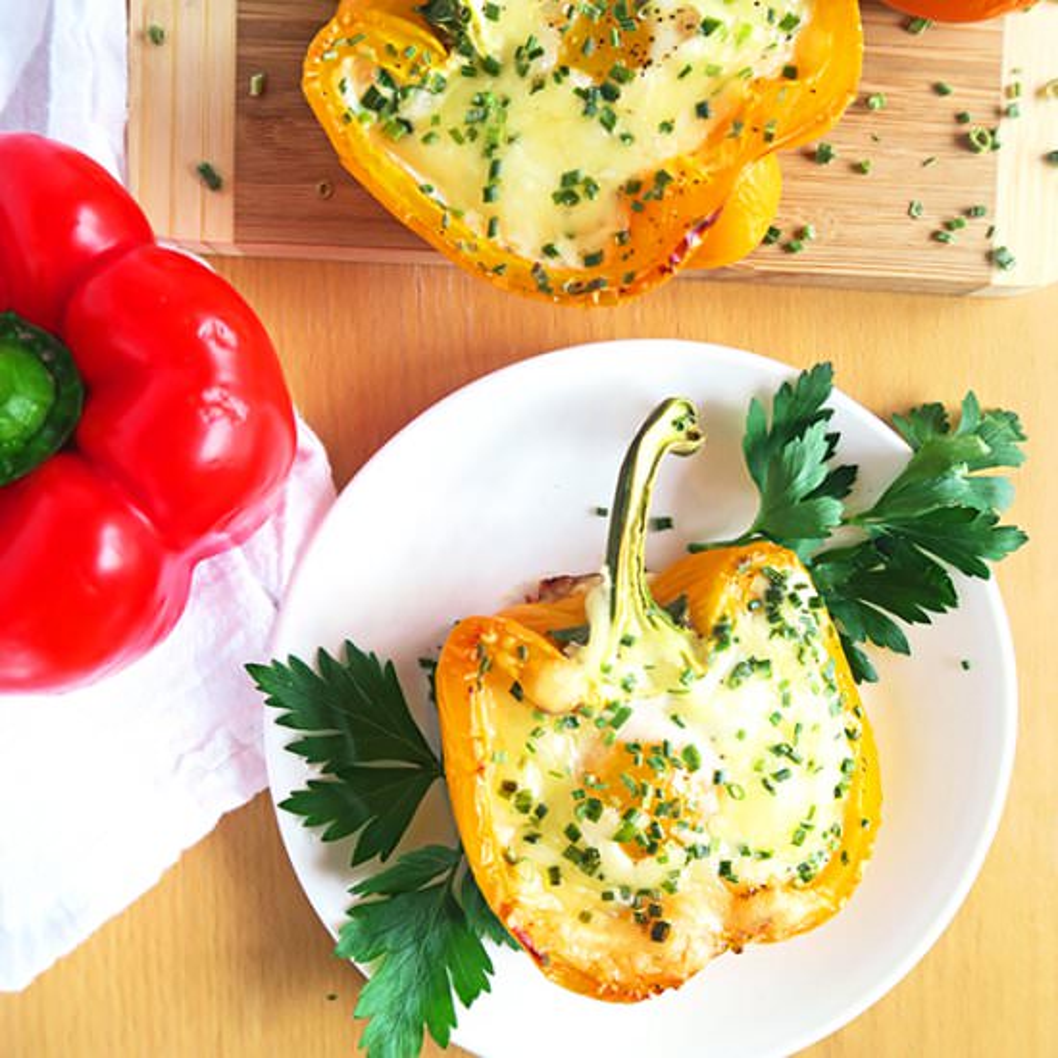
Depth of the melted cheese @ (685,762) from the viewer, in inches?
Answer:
16.9 in
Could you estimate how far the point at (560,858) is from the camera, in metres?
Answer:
0.432 m
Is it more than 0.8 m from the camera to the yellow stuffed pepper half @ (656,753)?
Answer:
No
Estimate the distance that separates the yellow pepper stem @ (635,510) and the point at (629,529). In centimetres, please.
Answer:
0.5 cm
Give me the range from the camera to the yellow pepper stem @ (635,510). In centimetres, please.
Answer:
44.2 cm
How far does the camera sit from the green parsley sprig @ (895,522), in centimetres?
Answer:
46.9 cm
